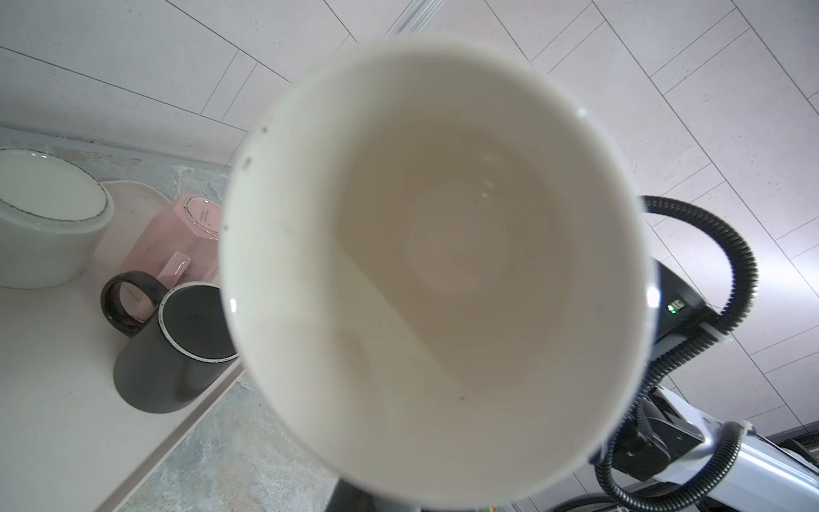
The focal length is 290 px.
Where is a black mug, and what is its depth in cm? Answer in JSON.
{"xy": [177, 353], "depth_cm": 22.6}
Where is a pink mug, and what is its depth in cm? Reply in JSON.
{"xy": [175, 248], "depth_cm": 28.0}
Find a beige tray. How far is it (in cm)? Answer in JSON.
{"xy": [83, 446], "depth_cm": 22.2}
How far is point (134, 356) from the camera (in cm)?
24.2
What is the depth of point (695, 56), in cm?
49.4
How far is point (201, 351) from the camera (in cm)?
23.7
